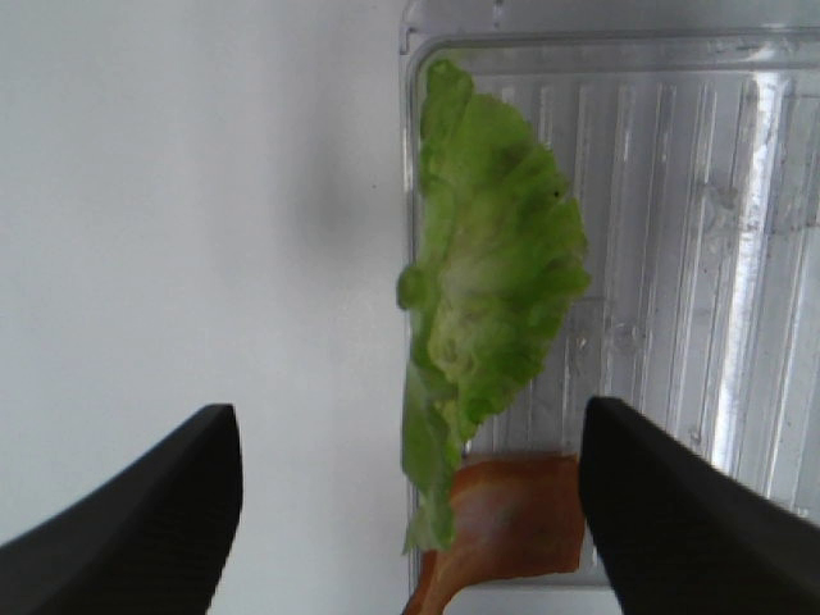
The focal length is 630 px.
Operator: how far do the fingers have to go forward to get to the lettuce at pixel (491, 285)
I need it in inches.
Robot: 2.9
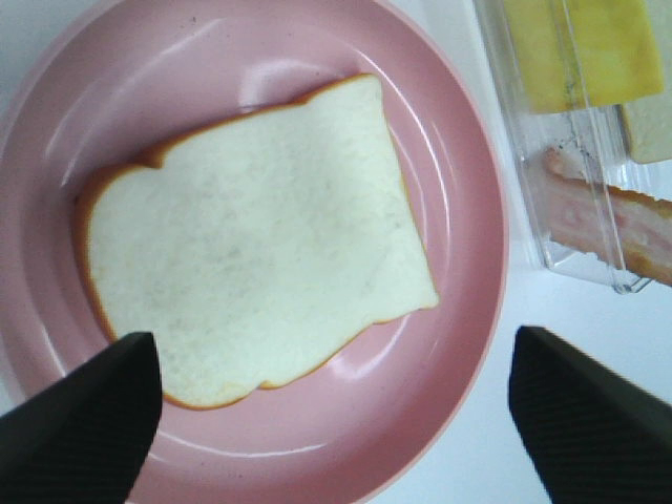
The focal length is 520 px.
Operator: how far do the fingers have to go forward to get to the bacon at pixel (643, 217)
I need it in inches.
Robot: 4.9
